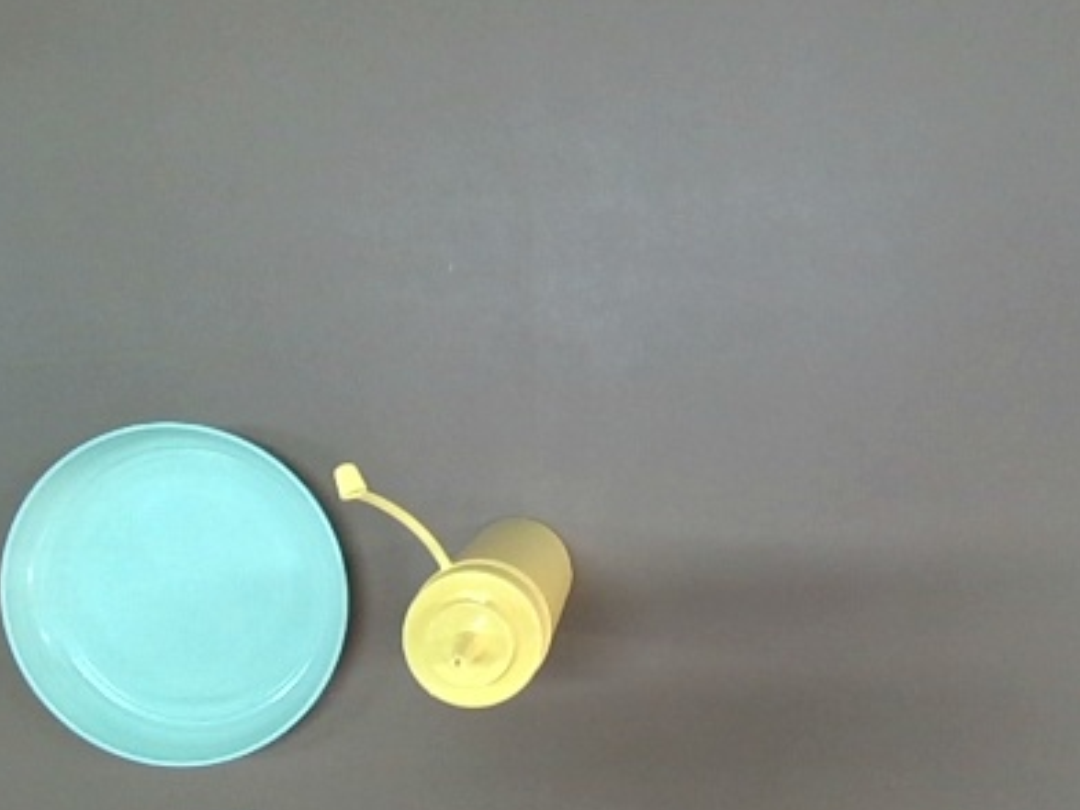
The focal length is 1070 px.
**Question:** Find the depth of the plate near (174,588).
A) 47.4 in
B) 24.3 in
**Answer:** B

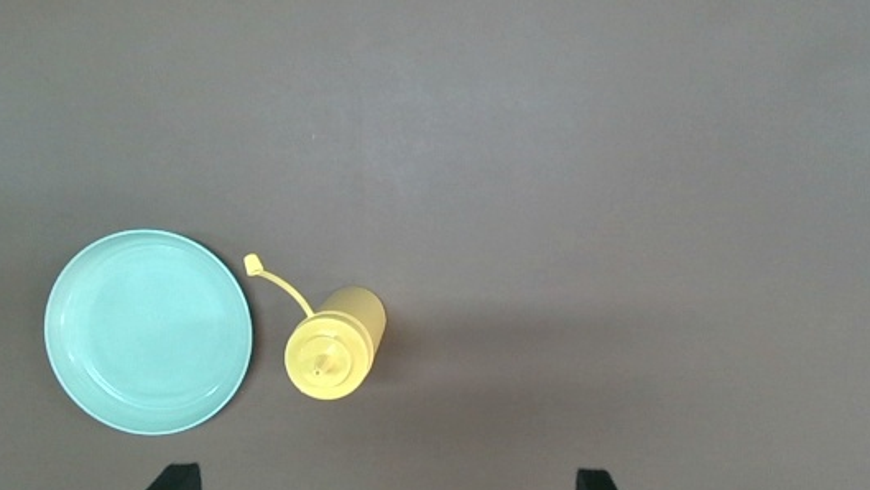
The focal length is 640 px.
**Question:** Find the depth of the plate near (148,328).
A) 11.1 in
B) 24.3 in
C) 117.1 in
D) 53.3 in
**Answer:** B

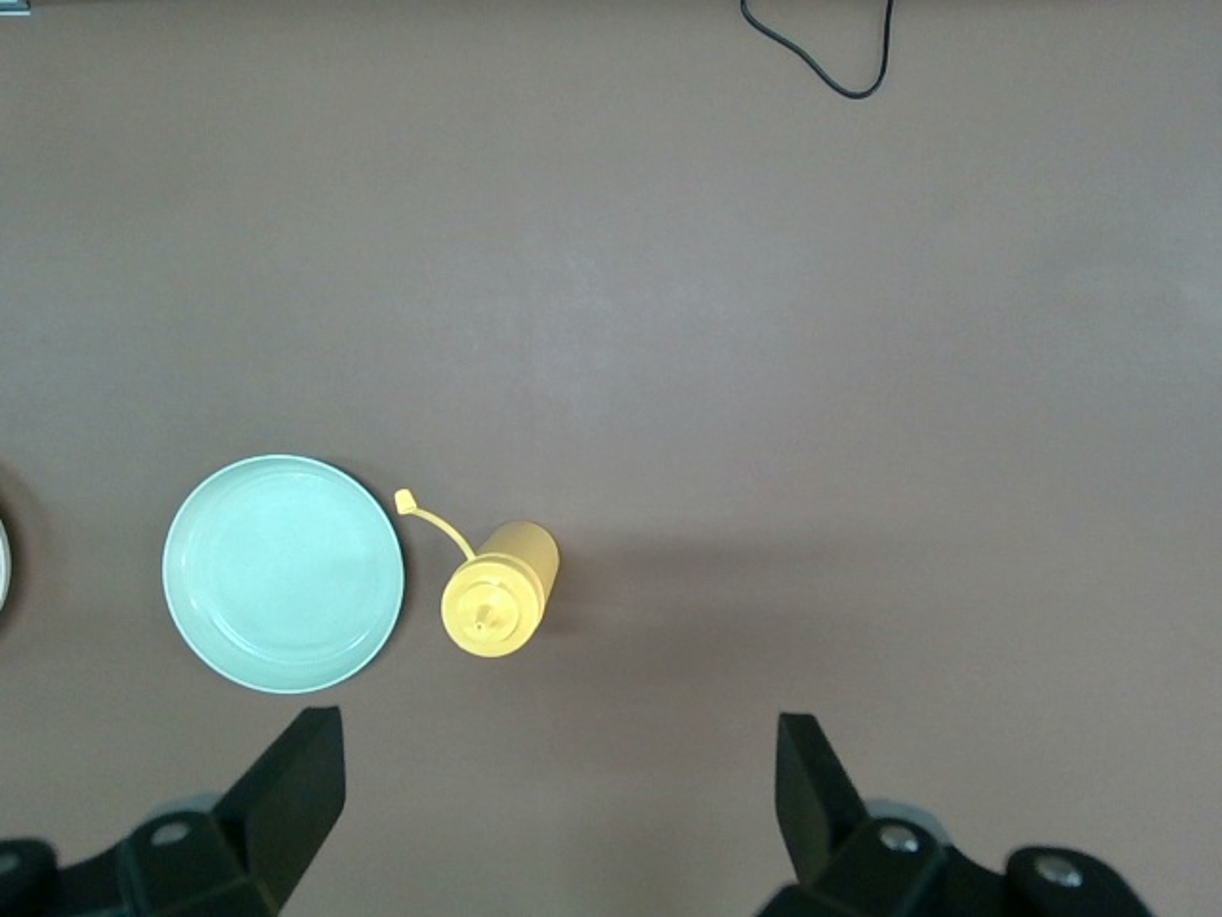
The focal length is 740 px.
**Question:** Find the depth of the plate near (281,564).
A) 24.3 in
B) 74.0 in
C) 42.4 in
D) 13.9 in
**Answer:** A

